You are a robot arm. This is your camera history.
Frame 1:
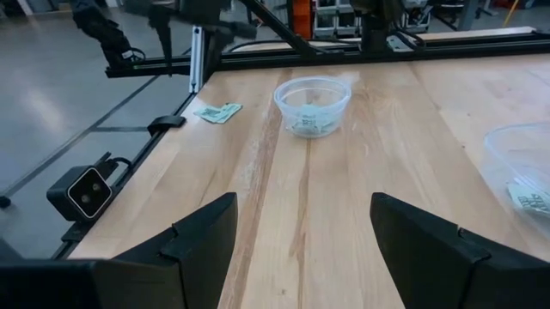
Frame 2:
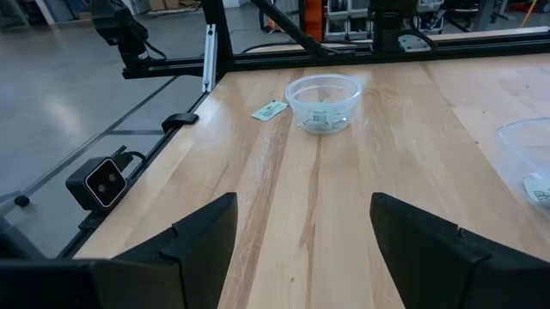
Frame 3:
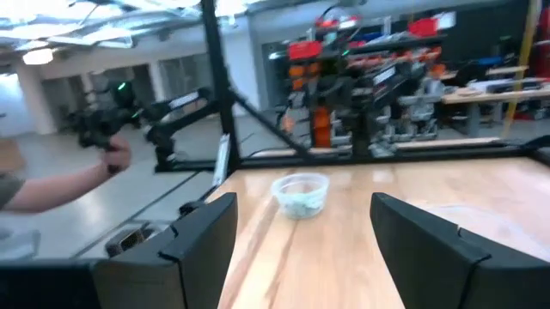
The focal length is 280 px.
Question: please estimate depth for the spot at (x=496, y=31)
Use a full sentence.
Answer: The estimated depth of the spot at (x=496, y=31) from the camera is 3.337 meters.

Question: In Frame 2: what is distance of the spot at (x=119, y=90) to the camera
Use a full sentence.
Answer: Measured from the camera, the spot at (x=119, y=90) is 2.894 meters away.

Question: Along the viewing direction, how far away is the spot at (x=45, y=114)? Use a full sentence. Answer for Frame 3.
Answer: The depth of the spot at (x=45, y=114) is 4.849 meters.

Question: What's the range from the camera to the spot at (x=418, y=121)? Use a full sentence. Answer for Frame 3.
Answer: Looking through the camera, the spot at (x=418, y=121) is about 2.047 meters away.

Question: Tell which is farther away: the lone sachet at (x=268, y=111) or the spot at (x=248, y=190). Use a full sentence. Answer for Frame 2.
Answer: Measured from the camera, the farther of the lone sachet at (x=268, y=111) and the spot at (x=248, y=190) is the lone sachet at (x=268, y=111).

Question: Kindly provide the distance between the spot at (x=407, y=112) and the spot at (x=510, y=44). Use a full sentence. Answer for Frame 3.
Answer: The Euclidean distance from the spot at (x=407, y=112) to the spot at (x=510, y=44) measures 2.437 meters.

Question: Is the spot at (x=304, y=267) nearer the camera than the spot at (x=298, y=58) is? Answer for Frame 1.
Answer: yes

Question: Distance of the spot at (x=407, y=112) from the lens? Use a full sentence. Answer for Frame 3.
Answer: The distance from the camera to the spot at (x=407, y=112) comes out to 2.056 meters.

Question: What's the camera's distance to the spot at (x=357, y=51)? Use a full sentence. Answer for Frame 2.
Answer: Measured from the camera, the spot at (x=357, y=51) is 0.598 meters away.

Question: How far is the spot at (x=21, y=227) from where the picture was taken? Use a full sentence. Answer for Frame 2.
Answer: The range from the camera to the spot at (x=21, y=227) is 1.423 meters.

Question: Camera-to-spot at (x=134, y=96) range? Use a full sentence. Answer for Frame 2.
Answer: The camera sees the spot at (x=134, y=96) at a depth of 2.717 meters.

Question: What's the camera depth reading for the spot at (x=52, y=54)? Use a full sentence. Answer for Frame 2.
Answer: The estimated depth of the spot at (x=52, y=54) from the camera is 4.237 meters.

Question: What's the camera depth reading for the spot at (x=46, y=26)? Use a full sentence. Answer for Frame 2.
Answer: Seen from the camera, the spot at (x=46, y=26) lies at a depth of 4.717 meters.

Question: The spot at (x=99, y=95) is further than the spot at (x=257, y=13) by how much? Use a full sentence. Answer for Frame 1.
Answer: With the spot at (x=257, y=13) set to zero depth, the spot at (x=99, y=95) sits at 2.080 meters.

